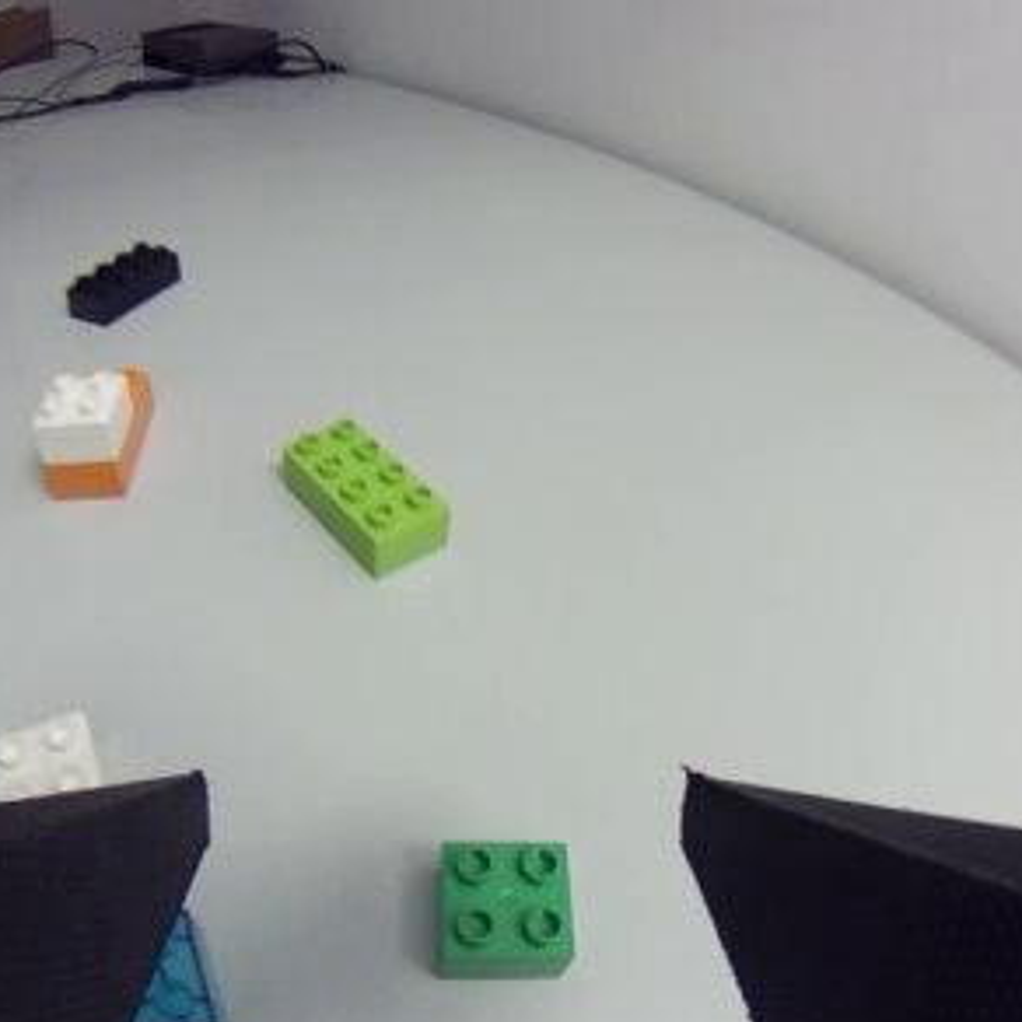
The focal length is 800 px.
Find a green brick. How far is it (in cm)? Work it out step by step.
Pixel: (365, 495)
Endpoints: (331, 529), (398, 462)
Apparent size = √((398 - 331)² + (529 - 462)²) = 95 px
True size ≈ 3.3 cm
Distance = focal length · true size / apparent size = 800 · 3.3 / 95 = 27.8 cm
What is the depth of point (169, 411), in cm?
33.3
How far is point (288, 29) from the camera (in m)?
0.916
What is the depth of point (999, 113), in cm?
38.6
